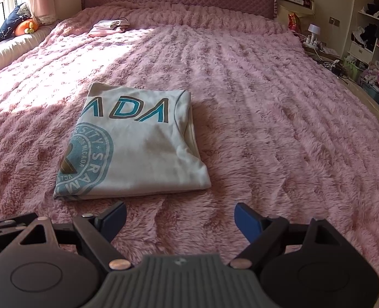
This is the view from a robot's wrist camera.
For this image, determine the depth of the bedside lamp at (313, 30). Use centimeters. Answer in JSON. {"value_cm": 121.2}
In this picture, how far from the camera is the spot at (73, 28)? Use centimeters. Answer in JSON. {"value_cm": 121.3}
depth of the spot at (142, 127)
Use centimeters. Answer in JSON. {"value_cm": 37.9}
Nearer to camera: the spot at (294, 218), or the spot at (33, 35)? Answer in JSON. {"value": "spot at (294, 218)"}
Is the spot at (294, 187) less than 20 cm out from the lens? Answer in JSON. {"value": false}
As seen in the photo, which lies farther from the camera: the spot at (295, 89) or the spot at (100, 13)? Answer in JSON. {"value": "spot at (100, 13)"}
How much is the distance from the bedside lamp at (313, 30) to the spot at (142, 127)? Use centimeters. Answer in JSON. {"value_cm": 166.4}
